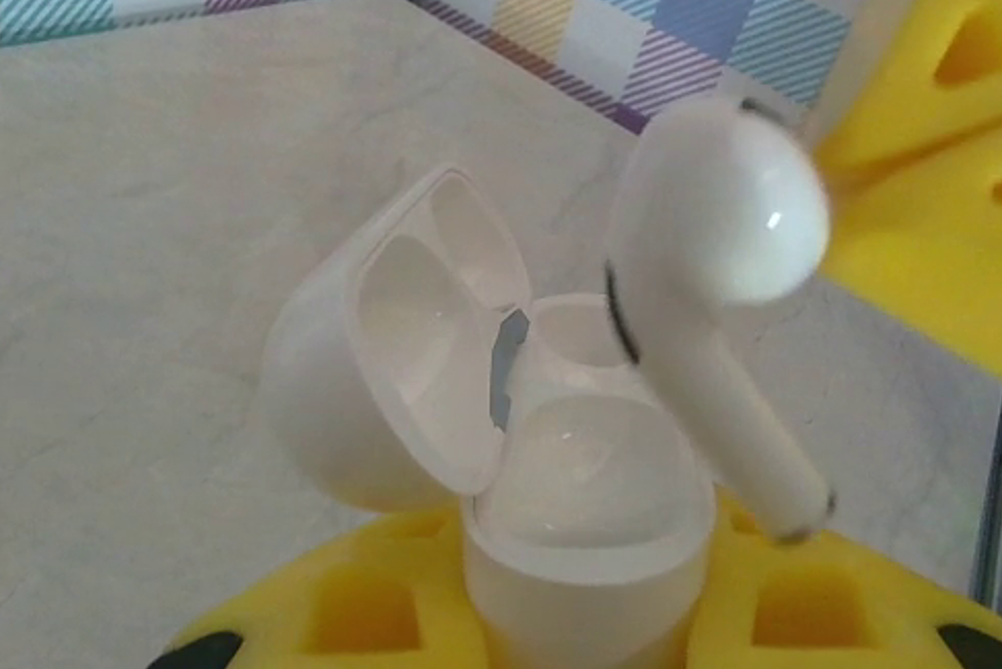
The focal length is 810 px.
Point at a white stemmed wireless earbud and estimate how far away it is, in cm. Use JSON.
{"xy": [725, 223], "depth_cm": 5.2}
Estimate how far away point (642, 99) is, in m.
0.847
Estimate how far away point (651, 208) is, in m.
0.055
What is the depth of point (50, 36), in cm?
61.2
